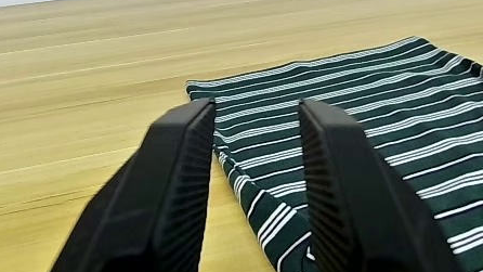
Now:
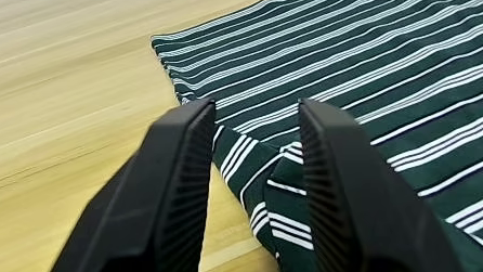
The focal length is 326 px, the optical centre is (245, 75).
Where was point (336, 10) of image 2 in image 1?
[361, 85]
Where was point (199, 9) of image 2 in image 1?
[235, 58]
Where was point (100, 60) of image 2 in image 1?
[140, 92]
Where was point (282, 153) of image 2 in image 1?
hidden
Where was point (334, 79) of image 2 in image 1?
hidden
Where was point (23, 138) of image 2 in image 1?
[64, 157]
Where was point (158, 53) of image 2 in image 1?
[194, 97]
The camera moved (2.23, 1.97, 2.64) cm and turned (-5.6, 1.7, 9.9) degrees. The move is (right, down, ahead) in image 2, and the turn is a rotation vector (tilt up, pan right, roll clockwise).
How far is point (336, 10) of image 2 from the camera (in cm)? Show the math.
In image 1: (361, 85)
Lens distortion: small
With the camera's turn undone = (361, 85) rotated by (5.6, -1.7, -9.9) degrees = (348, 34)
Disparity in y = 34 - 10 = 24 px
Pixels from centre = 34 - 75 = -41 px
Depth = (focal length · move down - pixels from centre · move ahead) / disparity = (326 · 1.97 - (-41) · 2.64) / 24 = (642.22 - (-108.24)) / 24 = 750.46 / 24 = 31.3 cm
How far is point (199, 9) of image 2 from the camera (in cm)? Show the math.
In image 1: (235, 58)
Lens distortion: small
With the camera's turn undone = (235, 58) rotated by (5.6, -1.7, -9.9) degrees = (220, 29)
Disparity in x = 220 - 199 = 21 px
Pixels from centre = 220 - 245 = -25 px
Depth = (focal length · move right - pixels from centre · move ahead) / disparity = (326 · 2.23 - (-25) · 2.64) / 21 = (726.98 - (-66)) / 21 = 792.98 / 21 = 37.8 cm
